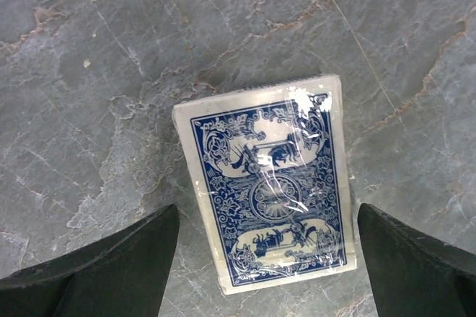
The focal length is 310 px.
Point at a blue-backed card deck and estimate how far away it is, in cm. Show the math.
Position in the image: (261, 135)
Opposite edges: (198, 199), (346, 171)
Size in pixels = √((346 − 198)² + (199 − 171)²) = 151 px
Physical size ≈ 6.3 cm
Distance from the camera = focal length × physical size ÷ size in pixels = 310 × 6.3 ÷ 151 = 12.9 cm
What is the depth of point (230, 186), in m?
0.130
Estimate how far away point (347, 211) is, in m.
0.138
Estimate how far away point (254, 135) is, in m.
0.125
